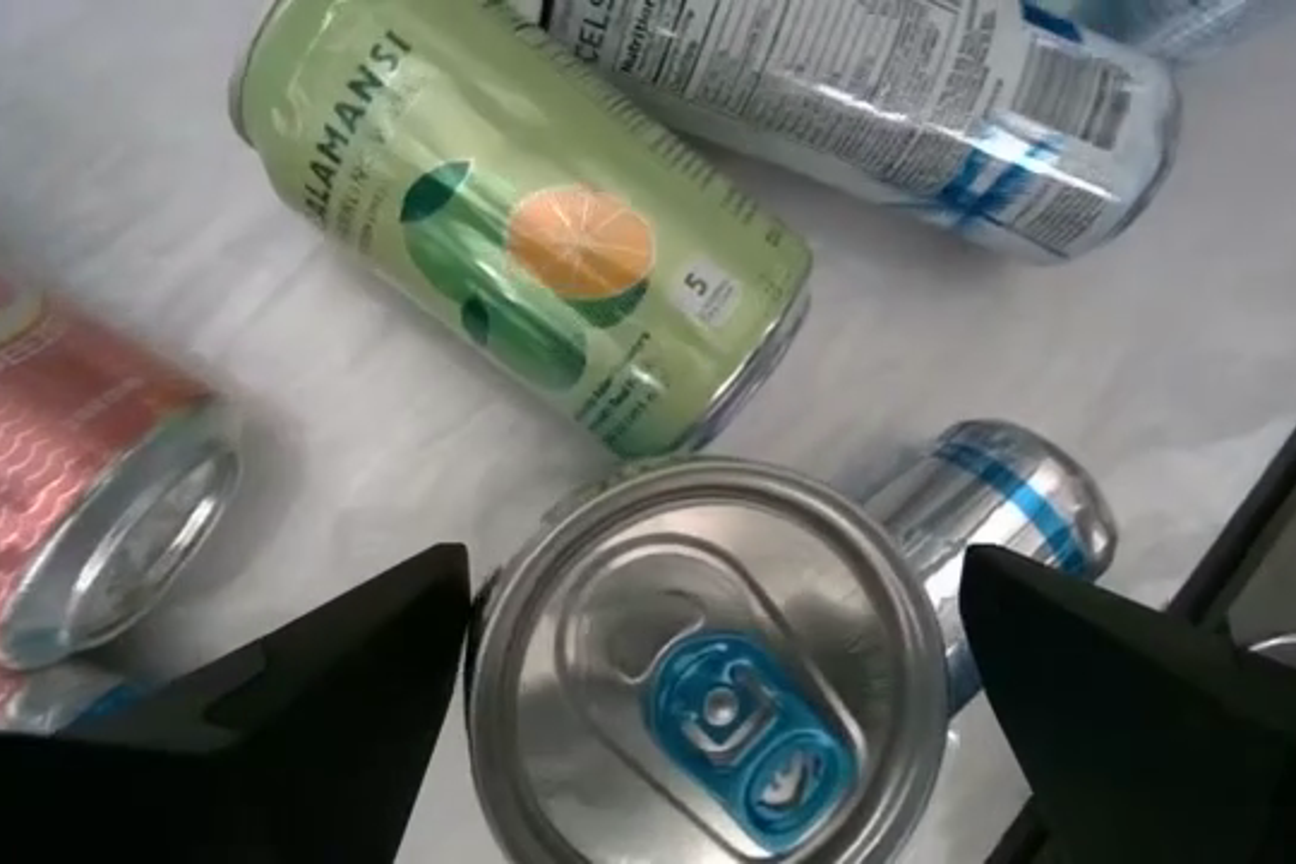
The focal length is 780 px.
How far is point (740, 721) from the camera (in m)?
0.10
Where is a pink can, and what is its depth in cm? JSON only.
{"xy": [10, 457], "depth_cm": 13.2}
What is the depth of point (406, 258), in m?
0.16
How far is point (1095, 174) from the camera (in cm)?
19.0
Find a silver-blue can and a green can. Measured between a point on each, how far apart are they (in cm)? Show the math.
Silver-blue can: at (872, 97), depth: about 18.0 cm
Green can: at (522, 229), depth: about 15.3 cm
Gap in the image plane: about 8.6 cm
Depth gap = 18.0 - 15.3 = 2.7 cm
Total distance = sqrt(gap in the image plane^2 + depth gap^2) = sqrt(8.6^2 + 2.7^2) = 9.0 cm
